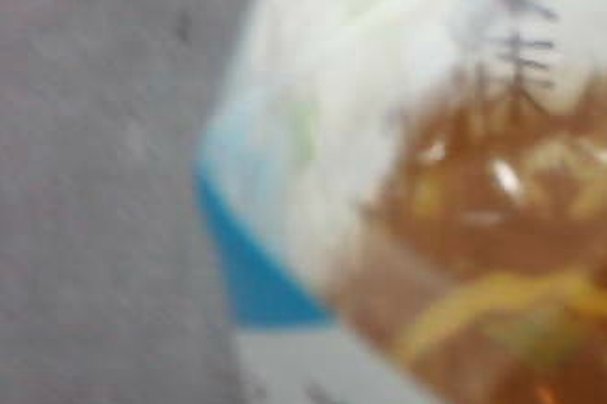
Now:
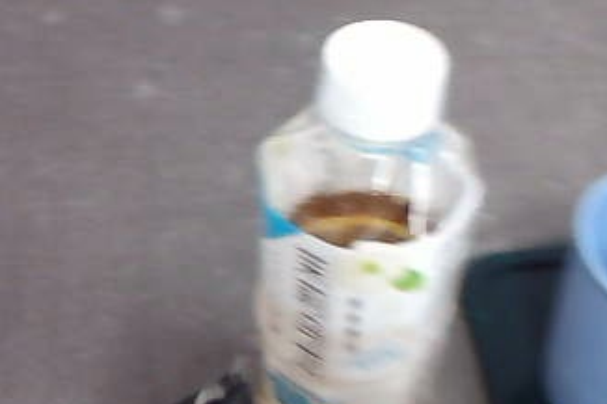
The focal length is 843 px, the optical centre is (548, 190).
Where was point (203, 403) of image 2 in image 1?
on the gripper
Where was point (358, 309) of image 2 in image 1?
out of view
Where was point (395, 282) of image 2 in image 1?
out of view
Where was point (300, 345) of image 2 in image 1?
out of view
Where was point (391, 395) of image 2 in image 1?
out of view
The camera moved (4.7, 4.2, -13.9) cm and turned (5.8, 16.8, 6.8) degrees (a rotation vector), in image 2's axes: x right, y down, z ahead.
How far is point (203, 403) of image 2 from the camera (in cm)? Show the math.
Match in image 1: it moves with the camera, so can't triangulate
Depth ≈ 11.0 cm
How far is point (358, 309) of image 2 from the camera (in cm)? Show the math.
Match in image 1: out of view, so can't triangulate
Depth ≈ 24.9 cm
